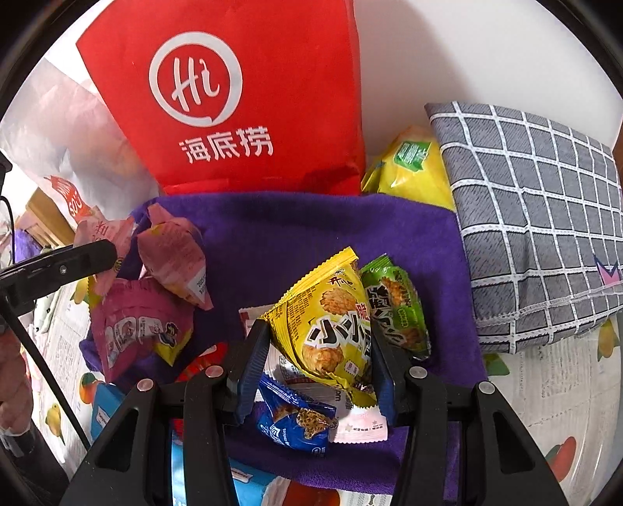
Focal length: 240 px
Q1. Check if the point at column 337, row 64 is closer to camera than the point at column 511, row 363.
A1. yes

Q2. whats closer to the camera the point at column 150, row 332 or the point at column 173, row 287
A2. point at column 150, row 332

Q3. Need depth of the point at column 327, row 234 from the camera. Report lengths in centimeters. Digits only.
A3. 21.4

Q4. What is the true 3D distance from the point at column 337, row 64 to the point at column 173, row 287 in centimeters? Digits only.
A4. 19.6

